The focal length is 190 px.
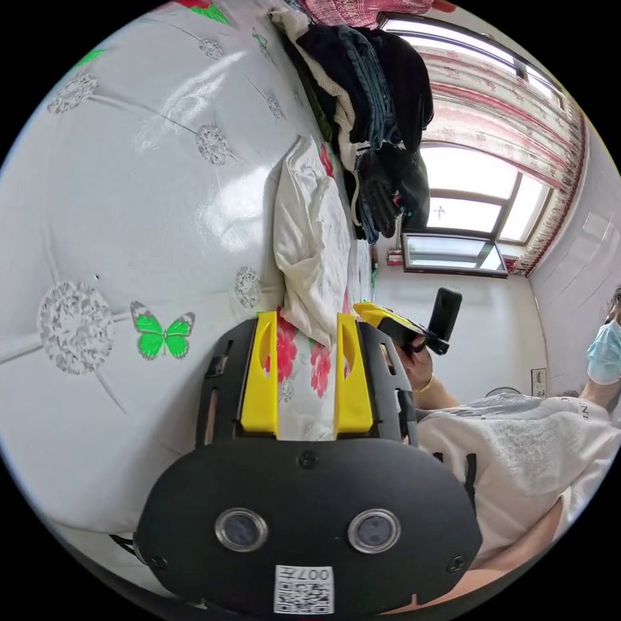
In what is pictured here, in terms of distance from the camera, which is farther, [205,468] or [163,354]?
[163,354]

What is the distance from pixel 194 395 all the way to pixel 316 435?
250 mm

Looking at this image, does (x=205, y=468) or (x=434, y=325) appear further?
(x=434, y=325)

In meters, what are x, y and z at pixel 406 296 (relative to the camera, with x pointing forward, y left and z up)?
(2.066, -1.133, 0.171)

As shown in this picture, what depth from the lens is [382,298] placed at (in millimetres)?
2188

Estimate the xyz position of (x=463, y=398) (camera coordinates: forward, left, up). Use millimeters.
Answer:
(1452, -1600, -911)

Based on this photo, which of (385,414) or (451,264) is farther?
(451,264)

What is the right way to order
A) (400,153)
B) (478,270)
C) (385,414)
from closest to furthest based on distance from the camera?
(385,414) < (400,153) < (478,270)

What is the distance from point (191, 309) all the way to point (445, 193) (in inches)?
95.43

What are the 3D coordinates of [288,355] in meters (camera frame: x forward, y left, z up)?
(0.194, 0.023, -0.047)

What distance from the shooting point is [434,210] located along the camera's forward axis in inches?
68.40

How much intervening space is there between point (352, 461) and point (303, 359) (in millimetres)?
190

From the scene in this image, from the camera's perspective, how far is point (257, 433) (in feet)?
0.195

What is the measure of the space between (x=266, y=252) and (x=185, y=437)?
0.146m

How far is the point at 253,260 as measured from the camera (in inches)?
5.52

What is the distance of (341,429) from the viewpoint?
6.0 cm

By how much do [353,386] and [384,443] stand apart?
0.093 ft

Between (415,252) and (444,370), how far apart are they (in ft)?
4.679

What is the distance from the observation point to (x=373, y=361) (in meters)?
0.086

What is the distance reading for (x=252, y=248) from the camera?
13.8 cm

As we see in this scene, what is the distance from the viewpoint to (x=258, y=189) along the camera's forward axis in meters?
0.138

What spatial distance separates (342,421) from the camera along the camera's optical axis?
0.062 m

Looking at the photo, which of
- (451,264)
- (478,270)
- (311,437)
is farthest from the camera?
(451,264)
